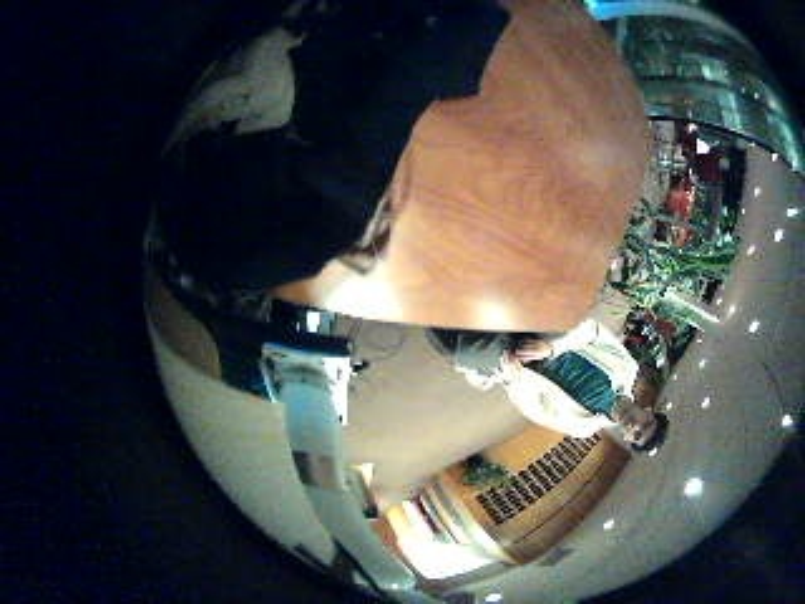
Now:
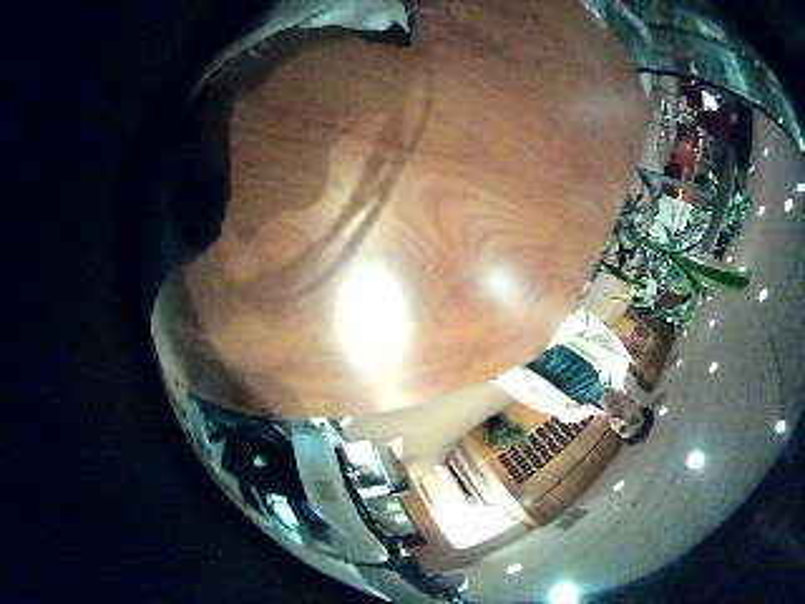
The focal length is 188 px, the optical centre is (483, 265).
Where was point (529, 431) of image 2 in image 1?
[511, 474]
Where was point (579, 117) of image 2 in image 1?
[617, 127]
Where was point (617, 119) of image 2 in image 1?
[633, 136]
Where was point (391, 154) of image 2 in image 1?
[557, 100]
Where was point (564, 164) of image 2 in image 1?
[610, 149]
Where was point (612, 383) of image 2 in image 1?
[624, 391]
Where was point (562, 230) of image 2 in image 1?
[607, 191]
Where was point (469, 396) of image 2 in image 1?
[453, 427]
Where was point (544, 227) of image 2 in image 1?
[601, 181]
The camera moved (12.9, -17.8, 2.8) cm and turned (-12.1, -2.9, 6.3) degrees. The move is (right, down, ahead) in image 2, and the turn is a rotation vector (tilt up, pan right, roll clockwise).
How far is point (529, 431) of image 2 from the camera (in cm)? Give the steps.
Match in image 1: (511, 474)
Lens distortion: too large to triangulate
Depth ≈ 350.5 cm
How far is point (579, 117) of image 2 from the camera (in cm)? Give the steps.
Match in image 1: (617, 127)
Lens distortion: too large to triangulate
Depth ≈ 14.8 cm
